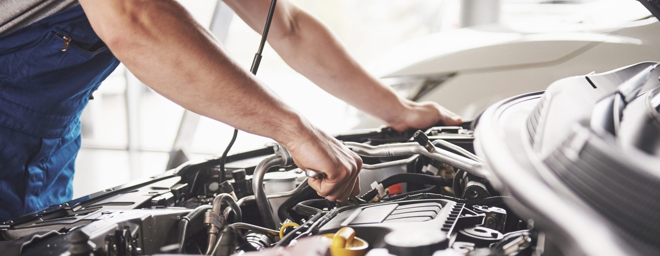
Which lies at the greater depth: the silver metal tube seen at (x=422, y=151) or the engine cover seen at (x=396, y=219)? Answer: The silver metal tube lies farther out.
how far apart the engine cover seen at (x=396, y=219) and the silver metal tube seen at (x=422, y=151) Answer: About 35.6 centimeters.
